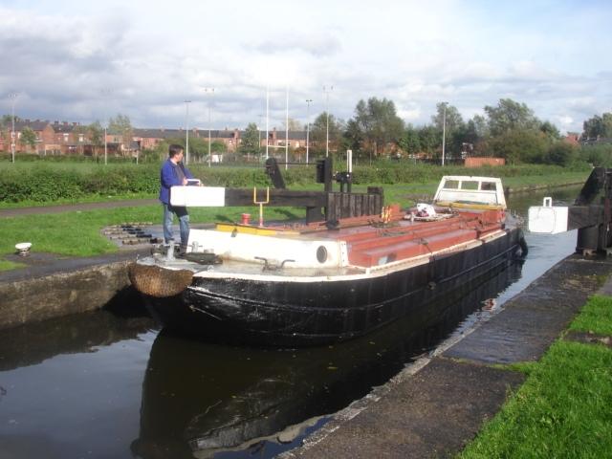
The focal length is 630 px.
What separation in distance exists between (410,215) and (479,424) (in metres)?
8.07

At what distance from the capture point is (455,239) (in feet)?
39.2

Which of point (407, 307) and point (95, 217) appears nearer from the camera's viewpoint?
point (407, 307)

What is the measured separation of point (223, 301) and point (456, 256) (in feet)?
18.6

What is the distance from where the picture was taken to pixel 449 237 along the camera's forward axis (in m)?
11.7

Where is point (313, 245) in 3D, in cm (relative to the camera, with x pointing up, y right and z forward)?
(-20, 9, 812)

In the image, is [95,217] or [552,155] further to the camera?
[552,155]

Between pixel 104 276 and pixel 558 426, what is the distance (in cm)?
748

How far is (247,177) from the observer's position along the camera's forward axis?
92.0 feet

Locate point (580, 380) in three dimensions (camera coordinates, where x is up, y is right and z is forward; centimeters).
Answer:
(-135, 246, 564)

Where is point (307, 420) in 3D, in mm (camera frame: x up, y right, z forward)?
(-1977, 15, 6531)

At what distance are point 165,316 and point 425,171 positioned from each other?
3799 centimetres

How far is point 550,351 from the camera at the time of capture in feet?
21.5

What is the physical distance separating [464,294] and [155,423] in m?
7.92

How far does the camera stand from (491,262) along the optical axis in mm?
14133

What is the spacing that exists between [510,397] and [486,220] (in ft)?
32.0

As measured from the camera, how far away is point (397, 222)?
40.3ft

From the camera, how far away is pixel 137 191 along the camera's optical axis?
23.5 metres

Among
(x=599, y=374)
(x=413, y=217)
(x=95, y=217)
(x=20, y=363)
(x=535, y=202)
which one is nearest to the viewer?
(x=599, y=374)

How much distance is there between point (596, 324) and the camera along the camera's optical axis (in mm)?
7480

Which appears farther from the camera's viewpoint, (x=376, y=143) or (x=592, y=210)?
(x=376, y=143)

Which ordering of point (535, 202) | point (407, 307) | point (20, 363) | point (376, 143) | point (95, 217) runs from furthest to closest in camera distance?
point (376, 143) → point (535, 202) → point (95, 217) → point (407, 307) → point (20, 363)

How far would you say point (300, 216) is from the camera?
763 inches
